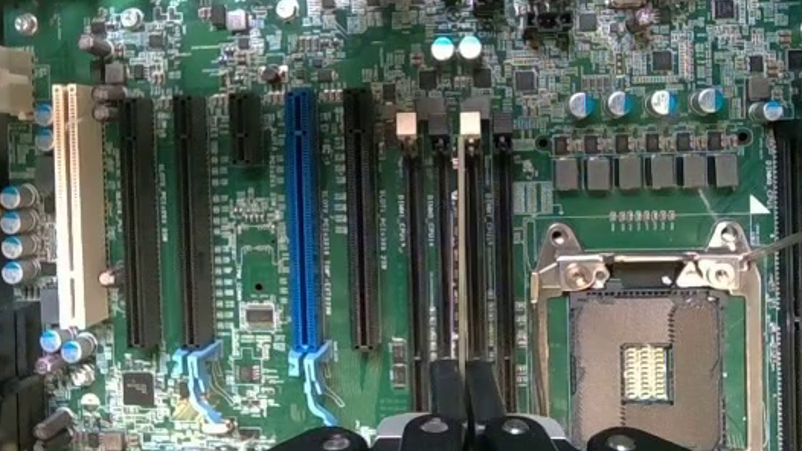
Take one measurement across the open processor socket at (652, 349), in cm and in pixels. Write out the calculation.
Actual size: about 7.7 cm
Opposite edges: (531, 352), (763, 347)
Size in the image = sqrt((763 - 531)^2 + (352 - 347)^2) = 232 px
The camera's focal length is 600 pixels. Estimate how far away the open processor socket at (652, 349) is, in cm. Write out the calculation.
Depth = focal length * actual size / size in the image = 600 * 7.7 / 232 = 19.9 cm
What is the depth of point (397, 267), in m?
0.212
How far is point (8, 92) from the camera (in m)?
0.210
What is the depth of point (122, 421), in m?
0.222
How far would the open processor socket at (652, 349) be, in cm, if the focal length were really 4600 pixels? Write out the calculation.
Depth = focal length * actual size / size in the image = 4600 * 7.7 / 232 = 152.7 cm
